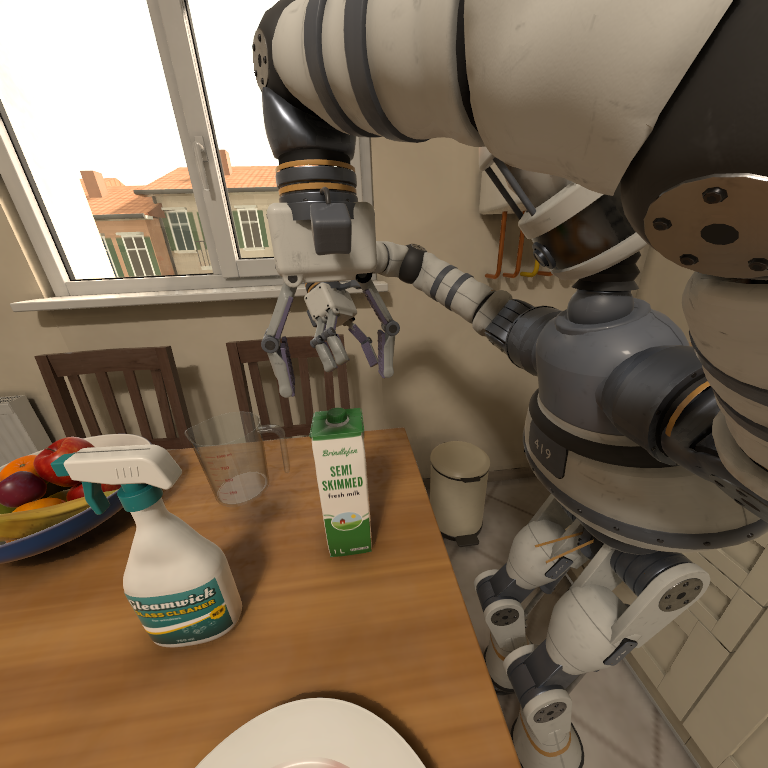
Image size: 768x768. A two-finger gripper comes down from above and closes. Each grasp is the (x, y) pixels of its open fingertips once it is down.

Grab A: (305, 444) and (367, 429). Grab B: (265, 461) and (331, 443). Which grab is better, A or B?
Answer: A

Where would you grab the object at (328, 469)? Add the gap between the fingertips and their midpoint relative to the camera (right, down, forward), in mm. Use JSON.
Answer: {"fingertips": [[304, 434], [370, 428]], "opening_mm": 90, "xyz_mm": [-63, 66, 425]}

